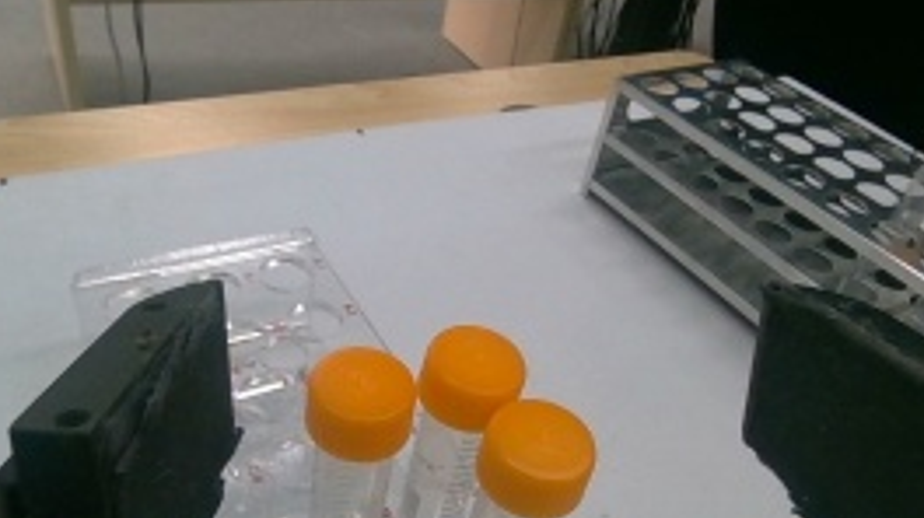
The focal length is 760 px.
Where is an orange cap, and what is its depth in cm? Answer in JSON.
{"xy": [533, 467], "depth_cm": 13.4}
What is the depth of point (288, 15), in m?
2.34
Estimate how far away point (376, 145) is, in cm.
45.4
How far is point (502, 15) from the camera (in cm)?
208.0
